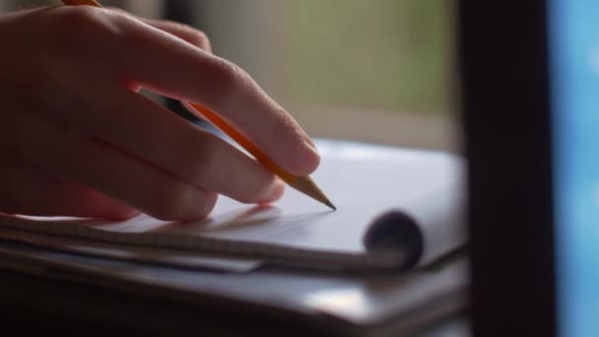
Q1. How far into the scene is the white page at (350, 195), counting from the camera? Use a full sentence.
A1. The range from the camera to the white page at (350, 195) is 38.5 cm.

